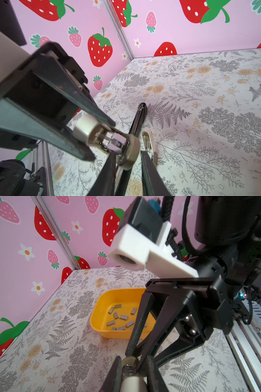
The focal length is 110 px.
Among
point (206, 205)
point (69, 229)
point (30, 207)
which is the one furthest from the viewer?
point (69, 229)

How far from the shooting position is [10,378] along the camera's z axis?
0.322 meters

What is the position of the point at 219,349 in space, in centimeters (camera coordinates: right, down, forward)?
(23.4, 13.8, 27.3)

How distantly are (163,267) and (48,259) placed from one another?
68.5 cm

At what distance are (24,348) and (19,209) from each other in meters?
0.528

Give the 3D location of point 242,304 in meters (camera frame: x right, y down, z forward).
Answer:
(0.361, 0.032, 0.337)

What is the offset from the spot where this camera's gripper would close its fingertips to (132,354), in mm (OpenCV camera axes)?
(-1, 13, 38)

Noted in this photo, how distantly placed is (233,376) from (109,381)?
0.325 m

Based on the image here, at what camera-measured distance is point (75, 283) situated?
24.12 inches

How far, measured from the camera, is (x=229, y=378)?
0.231 m

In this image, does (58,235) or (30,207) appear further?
(58,235)

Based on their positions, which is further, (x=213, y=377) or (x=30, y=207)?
(x=30, y=207)

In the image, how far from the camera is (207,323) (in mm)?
116

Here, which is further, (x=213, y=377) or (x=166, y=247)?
(x=213, y=377)

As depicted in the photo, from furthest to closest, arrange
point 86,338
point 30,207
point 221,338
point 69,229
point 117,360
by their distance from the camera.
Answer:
point 69,229, point 30,207, point 86,338, point 221,338, point 117,360

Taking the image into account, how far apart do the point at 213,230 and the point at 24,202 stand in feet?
2.420

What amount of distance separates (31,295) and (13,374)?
0.300 meters

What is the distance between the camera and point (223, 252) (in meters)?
0.136

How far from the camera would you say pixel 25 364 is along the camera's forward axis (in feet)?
1.126

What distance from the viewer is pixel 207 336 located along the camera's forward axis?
0.118m

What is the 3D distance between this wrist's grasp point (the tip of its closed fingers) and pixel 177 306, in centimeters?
6.1

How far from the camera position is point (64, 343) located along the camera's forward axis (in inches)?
14.57

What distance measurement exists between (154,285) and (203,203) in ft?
0.314

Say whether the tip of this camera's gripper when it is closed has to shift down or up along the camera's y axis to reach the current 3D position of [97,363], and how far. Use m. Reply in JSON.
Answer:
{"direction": "down", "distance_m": 0.130}

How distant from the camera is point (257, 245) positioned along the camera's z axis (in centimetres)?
14.7

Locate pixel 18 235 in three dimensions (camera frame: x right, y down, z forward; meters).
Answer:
(-0.461, -0.228, 0.481)

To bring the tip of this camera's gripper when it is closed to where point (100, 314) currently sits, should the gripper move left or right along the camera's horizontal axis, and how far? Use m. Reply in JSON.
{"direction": "left", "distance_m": 0.108}
